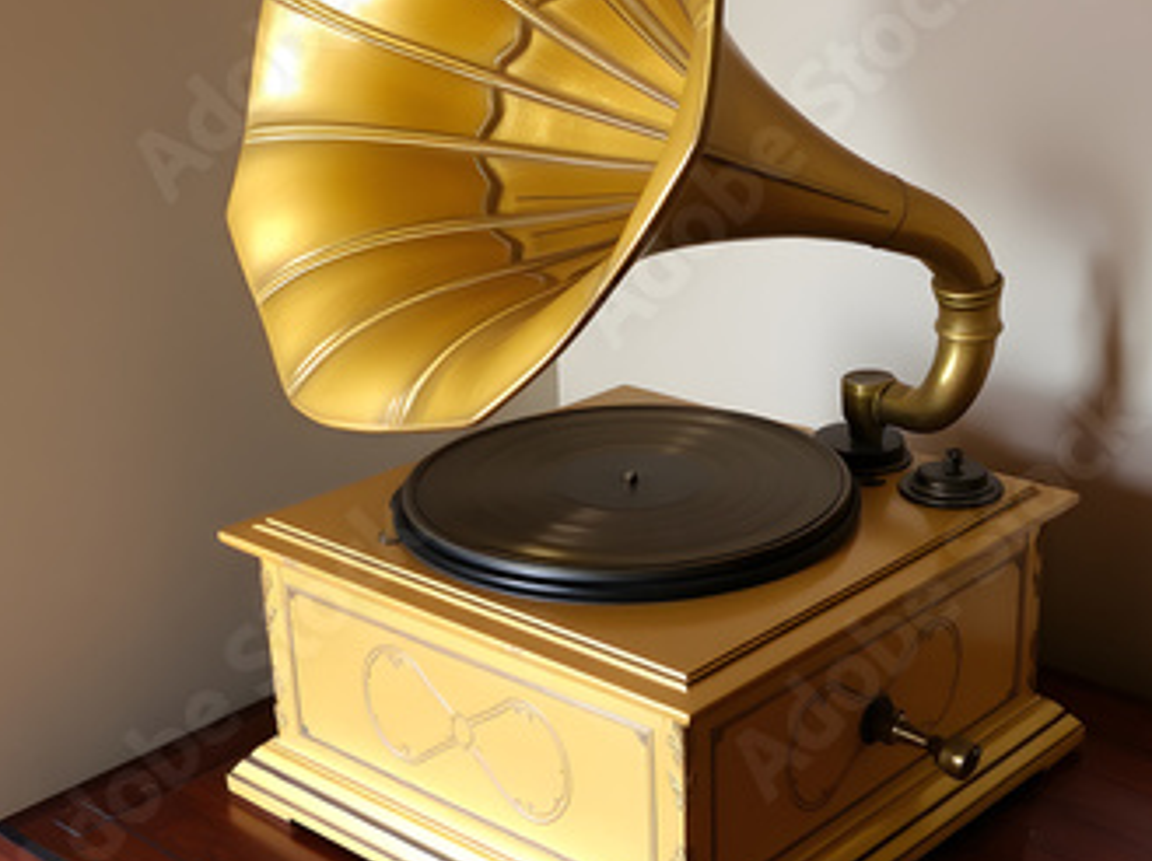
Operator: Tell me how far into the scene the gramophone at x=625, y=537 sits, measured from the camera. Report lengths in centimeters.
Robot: 130.8 cm
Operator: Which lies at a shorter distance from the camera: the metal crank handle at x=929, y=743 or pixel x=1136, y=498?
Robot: the metal crank handle at x=929, y=743
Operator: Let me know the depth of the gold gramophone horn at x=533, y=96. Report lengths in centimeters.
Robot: 144.3 cm
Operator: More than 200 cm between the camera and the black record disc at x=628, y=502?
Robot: no
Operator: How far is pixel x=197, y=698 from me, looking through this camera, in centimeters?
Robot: 161.3 cm
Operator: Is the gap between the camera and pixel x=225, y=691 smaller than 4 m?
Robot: yes
